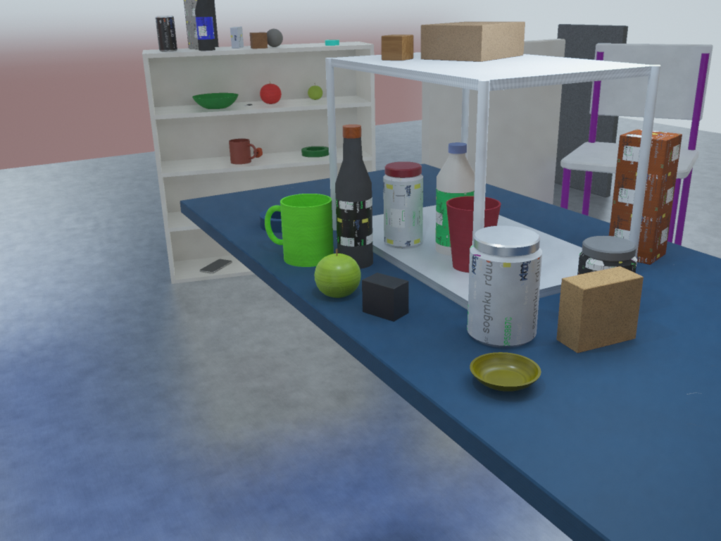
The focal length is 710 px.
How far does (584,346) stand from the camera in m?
0.885

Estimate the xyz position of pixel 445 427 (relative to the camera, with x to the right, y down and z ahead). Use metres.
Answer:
(0.093, 0.171, 0.774)

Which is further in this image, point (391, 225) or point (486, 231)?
point (391, 225)

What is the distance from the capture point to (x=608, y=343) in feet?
2.954

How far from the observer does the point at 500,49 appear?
115.9cm

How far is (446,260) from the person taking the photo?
1.167 metres

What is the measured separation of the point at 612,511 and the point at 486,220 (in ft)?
1.767

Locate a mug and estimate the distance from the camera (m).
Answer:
[304, 228], 1.167 m

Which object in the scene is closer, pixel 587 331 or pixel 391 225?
pixel 587 331

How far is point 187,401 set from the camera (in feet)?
6.494

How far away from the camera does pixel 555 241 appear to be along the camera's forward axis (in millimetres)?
1244

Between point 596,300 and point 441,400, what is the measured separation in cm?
23.9

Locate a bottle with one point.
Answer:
[354, 201]

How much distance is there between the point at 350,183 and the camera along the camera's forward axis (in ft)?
3.697

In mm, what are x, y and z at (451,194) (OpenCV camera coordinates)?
(148, -124, 1149)

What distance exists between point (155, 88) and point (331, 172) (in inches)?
66.33

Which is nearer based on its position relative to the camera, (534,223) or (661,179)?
(661,179)

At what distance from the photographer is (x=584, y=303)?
0.861 m

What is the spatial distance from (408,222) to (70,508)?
101.4 cm
